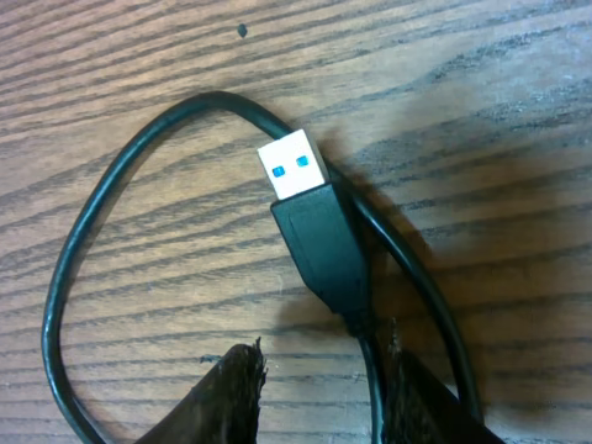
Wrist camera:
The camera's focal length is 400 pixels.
Seen from the camera, pixel (513, 189) lies at a depth of 85 mm.
Seen from the camera, pixel (411, 247) lies at a depth of 96 mm.
Seen from the camera, pixel (86, 116) lies at a depth of 136 mm.
Seen from the camera, pixel (112, 307) lies at a depth of 140 mm.
